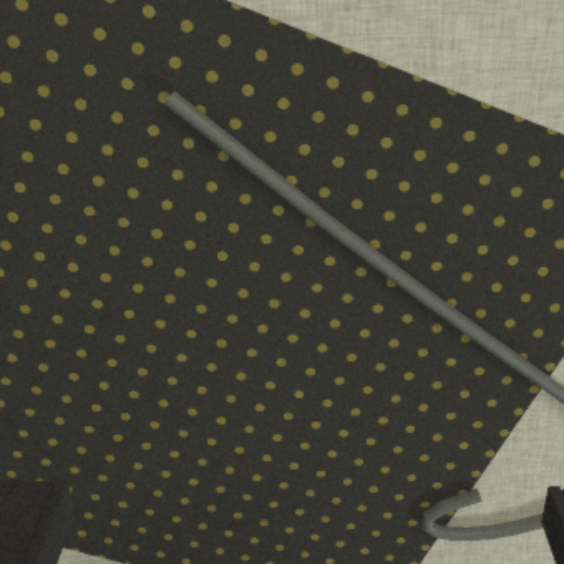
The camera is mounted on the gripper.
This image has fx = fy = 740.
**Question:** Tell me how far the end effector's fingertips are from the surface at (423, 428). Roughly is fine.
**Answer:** Close to 21 centimeters.

